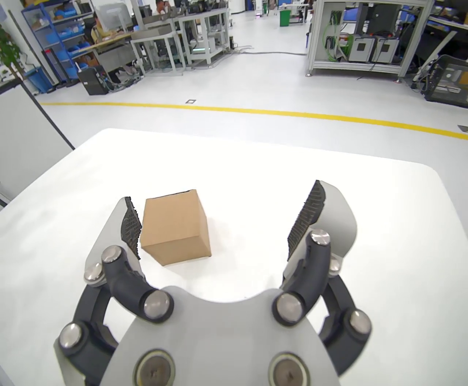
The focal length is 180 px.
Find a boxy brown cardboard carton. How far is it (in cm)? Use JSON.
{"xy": [174, 232], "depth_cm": 24.1}
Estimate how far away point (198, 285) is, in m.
0.27
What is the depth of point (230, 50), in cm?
378.4
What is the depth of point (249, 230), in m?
0.32
